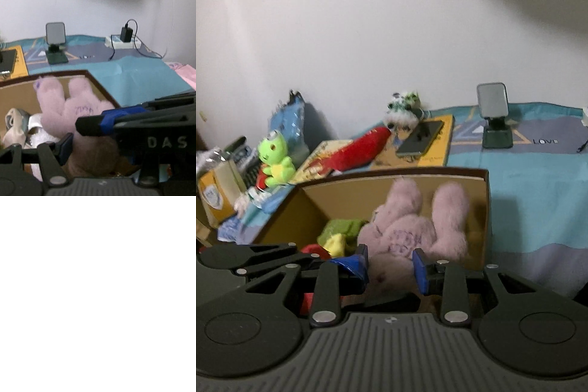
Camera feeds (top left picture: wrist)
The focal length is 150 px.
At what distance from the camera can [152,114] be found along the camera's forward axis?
0.089 meters

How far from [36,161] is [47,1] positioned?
1.934ft

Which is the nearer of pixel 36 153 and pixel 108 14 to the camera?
pixel 36 153

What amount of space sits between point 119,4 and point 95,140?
2.208 feet

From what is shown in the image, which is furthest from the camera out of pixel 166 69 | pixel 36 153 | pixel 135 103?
pixel 166 69

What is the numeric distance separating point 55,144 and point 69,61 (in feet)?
1.486

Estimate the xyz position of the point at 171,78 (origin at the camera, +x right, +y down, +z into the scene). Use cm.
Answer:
(28.7, -7.6, 55.3)

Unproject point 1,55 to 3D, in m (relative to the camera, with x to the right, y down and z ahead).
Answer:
(-0.348, -0.150, 0.462)

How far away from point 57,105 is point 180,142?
0.464 ft

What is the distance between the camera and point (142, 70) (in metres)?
0.550

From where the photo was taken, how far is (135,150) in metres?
0.082

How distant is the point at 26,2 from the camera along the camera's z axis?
1.474 feet

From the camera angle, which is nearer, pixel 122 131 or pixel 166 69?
pixel 122 131

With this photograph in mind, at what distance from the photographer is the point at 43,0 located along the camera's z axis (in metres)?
0.475

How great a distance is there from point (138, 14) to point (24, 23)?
548mm

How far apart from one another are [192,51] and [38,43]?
1.210 m

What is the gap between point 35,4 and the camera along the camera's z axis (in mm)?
474

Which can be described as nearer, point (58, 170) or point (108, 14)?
point (58, 170)

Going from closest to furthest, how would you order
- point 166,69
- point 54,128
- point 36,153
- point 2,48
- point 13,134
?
point 36,153, point 54,128, point 13,134, point 2,48, point 166,69

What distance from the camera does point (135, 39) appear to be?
73.1 centimetres

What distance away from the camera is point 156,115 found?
0.086 metres

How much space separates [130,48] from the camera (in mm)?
682

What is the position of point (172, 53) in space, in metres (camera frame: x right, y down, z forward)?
(0.543, -0.330, 1.016)
